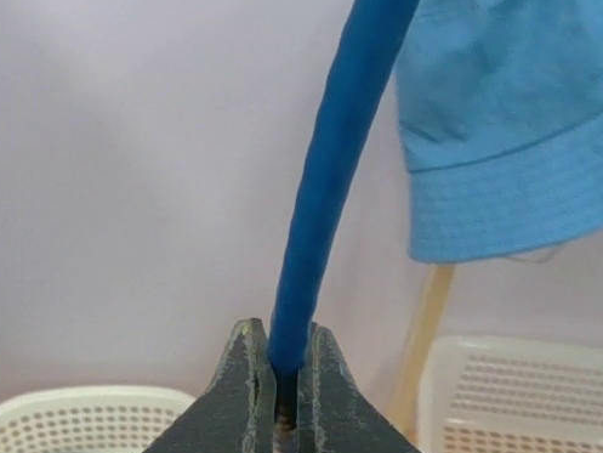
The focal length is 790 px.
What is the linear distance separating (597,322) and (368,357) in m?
0.233

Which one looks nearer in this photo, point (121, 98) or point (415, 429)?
point (121, 98)

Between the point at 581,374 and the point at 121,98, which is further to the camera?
the point at 581,374

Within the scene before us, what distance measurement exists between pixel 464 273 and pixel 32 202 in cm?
39.2

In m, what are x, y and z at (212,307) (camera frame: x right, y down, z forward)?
(-0.084, 0.077, 0.744)

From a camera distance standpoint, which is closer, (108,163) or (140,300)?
(108,163)

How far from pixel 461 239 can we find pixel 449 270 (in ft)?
0.354

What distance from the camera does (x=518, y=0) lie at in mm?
388

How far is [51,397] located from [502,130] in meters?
0.534

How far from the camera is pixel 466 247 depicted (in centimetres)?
41.6

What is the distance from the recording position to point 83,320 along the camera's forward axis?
745 millimetres

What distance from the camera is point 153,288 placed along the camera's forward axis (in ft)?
2.381

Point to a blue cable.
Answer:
[335, 112]

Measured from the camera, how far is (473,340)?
757 mm

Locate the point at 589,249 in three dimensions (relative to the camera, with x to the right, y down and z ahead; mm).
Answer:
(266, 22, 731)

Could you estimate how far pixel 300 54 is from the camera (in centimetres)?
59.1

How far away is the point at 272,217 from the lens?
0.684 metres

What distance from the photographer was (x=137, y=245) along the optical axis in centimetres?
69.4
